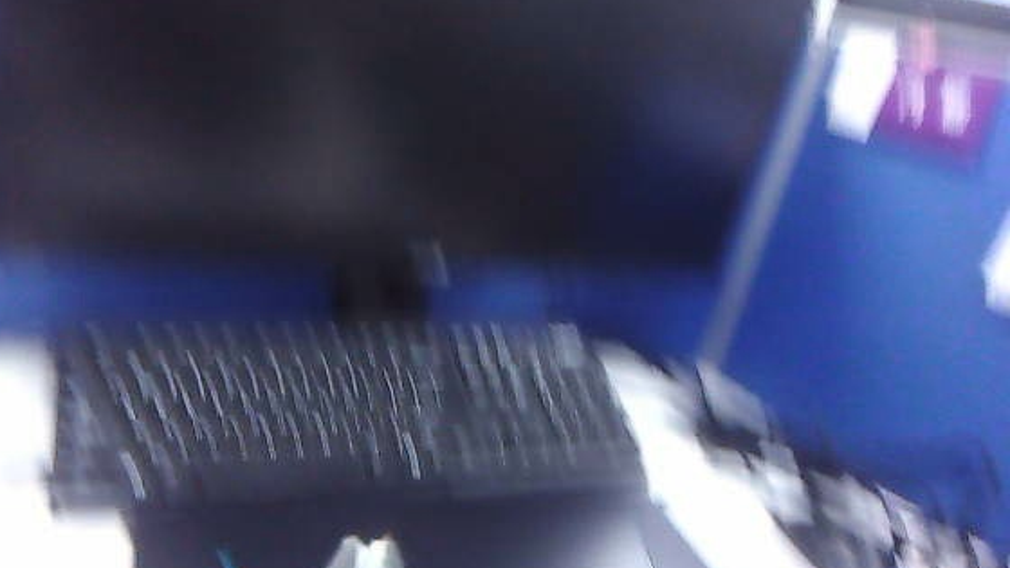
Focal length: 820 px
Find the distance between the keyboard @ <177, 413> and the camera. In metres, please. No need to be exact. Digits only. 0.54
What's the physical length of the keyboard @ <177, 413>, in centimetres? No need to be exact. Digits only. 42
